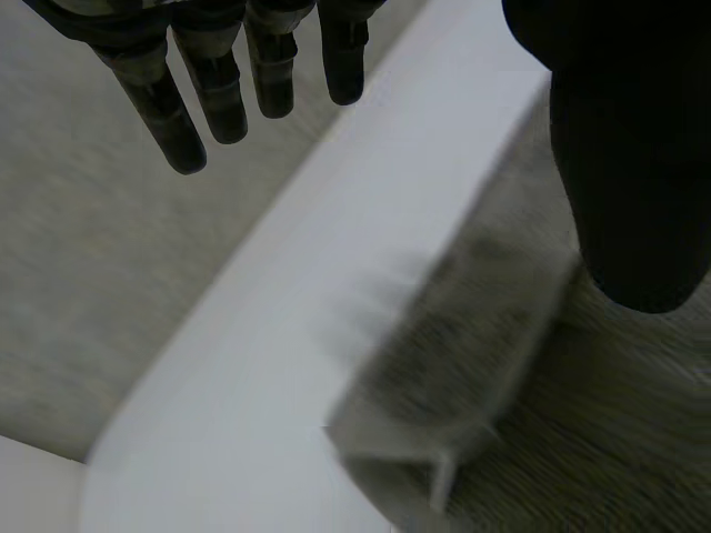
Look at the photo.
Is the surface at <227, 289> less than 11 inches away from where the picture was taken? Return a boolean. False
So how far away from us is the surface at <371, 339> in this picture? Estimated at 28.0 centimeters.
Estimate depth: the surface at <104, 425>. Somewhere near 60.2 centimeters.
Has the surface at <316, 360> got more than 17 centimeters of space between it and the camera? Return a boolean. True
